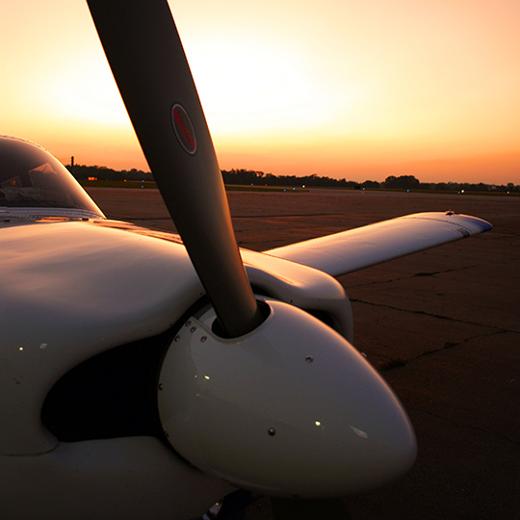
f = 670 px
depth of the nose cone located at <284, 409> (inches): 34.8
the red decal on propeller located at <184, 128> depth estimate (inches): 34.5
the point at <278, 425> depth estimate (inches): 34.8
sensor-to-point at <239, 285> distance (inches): 37.6
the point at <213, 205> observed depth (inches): 35.9
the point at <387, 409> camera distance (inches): 35.4
